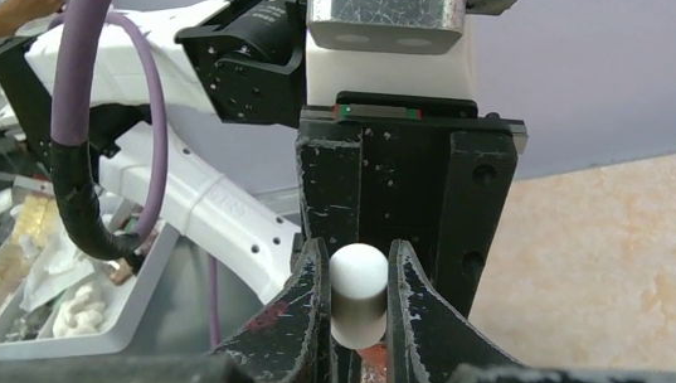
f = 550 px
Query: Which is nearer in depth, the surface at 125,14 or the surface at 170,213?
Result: The surface at 125,14, by the look of it.
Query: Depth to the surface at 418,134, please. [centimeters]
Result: Looks like 17.9 cm.
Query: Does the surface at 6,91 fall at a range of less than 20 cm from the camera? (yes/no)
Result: No
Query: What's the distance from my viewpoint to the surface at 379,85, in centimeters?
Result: It's roughly 18.6 cm from the lens.
